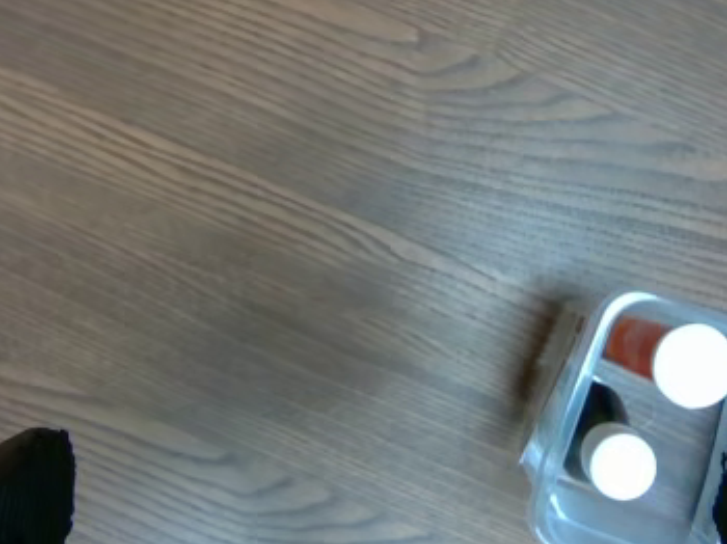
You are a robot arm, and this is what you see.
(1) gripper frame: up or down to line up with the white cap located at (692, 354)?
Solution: down
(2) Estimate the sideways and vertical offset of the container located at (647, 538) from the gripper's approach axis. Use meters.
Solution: 0.155 meters to the right, 0.277 meters down
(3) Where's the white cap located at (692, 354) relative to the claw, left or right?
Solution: right
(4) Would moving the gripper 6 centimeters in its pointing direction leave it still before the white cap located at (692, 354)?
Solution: yep
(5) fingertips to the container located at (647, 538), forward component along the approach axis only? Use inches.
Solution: about 8.4 inches
